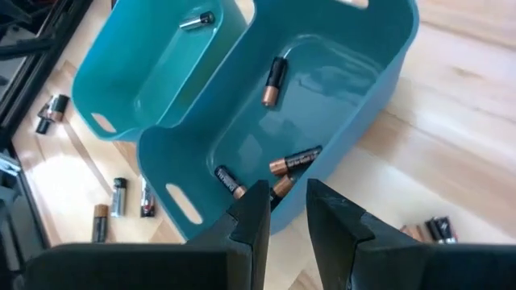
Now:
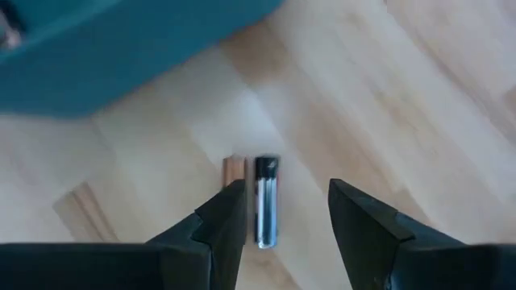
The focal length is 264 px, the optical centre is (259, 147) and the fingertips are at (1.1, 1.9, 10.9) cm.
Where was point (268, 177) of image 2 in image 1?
[445, 237]
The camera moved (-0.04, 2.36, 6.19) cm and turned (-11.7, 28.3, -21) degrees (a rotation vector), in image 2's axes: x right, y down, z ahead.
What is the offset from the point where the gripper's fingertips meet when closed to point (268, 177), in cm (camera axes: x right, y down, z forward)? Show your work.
Same point in image 1: (445, 237)
Lens distortion: small, but the point shifts too little to triangulate reliably
Estimated depth: about 14.8 cm
Right of the camera = (x - centre x) * depth / focal length = (268 - 259) * 14.8 / 264 = 0.5 cm
Down from the camera = (y - centre y) * depth / focal length = (177 - 147) * 14.8 / 264 = 1.7 cm
From the fingertips = (right, down, depth) - fingertips = (0.5, 1.7, 14.8) - (1.1, 1.9, 10.9) = (-0.6, -0.2, 3.9) cm
Between the fingers? no
